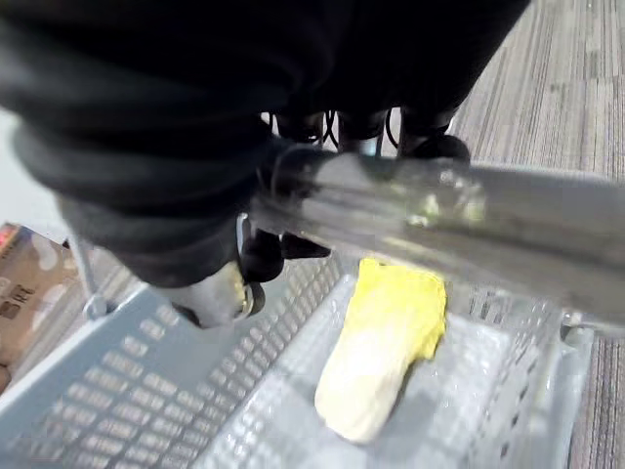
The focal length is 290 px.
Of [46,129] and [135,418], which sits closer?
[46,129]

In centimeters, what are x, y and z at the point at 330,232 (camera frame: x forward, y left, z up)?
(8.5, -0.7, 0.4)

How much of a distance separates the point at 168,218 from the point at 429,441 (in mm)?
329

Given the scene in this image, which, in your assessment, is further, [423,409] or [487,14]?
[423,409]

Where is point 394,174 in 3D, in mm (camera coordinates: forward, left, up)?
(72, -22, 17)

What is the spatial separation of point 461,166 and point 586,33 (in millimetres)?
1115

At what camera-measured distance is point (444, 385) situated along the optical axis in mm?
306

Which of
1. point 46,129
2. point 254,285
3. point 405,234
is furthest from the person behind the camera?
point 254,285

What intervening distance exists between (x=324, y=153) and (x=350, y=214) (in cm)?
2.1

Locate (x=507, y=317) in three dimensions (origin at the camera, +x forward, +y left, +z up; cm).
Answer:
(30.7, -21.1, -7.4)

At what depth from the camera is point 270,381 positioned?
357 millimetres

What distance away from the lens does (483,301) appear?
313mm

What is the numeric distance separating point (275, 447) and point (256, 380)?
2.84 inches

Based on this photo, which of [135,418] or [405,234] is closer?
[405,234]

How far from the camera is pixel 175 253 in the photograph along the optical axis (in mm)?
70

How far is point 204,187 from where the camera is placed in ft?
0.202

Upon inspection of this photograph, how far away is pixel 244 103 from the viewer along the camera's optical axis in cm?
5.4

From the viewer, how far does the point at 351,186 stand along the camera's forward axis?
0.253 feet

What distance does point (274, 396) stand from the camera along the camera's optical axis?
0.346 meters

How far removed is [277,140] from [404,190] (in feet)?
0.163

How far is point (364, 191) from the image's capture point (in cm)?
7.4

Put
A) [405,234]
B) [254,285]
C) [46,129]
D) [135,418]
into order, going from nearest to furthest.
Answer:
[46,129] → [405,234] → [254,285] → [135,418]
